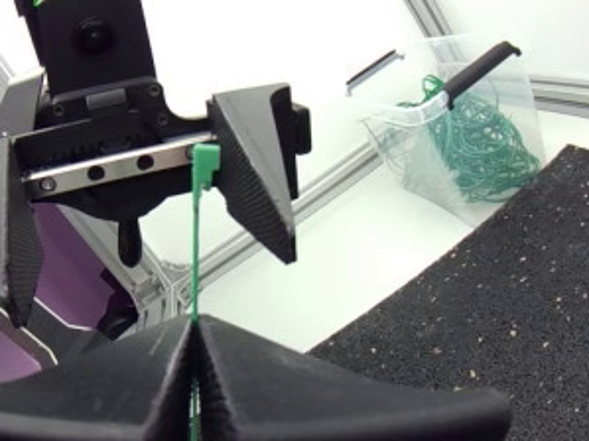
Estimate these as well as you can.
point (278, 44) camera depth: 75.8 cm
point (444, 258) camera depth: 48.7 cm
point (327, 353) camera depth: 46.9 cm
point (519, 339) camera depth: 34.0 cm
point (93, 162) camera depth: 16.3 cm
